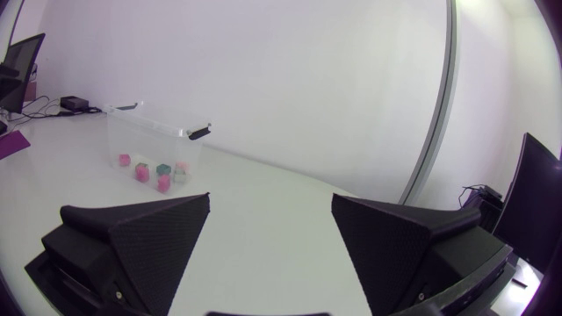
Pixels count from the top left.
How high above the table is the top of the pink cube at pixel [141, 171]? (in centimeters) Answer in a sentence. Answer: It reaches 3.4 cm.
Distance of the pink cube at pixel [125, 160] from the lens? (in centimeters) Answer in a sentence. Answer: Its depth is about 43.2 cm.
